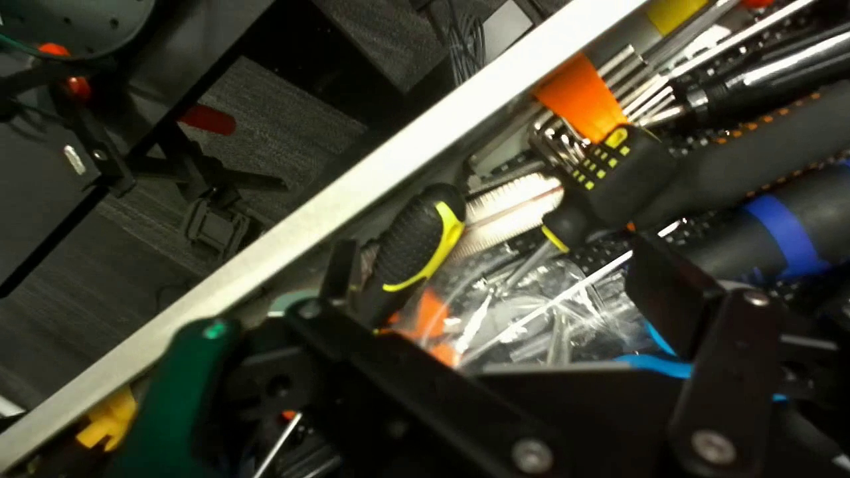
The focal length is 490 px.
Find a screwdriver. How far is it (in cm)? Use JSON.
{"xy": [417, 241], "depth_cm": 23.1}
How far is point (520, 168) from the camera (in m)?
0.262
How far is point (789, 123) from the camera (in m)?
0.218
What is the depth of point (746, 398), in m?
0.074
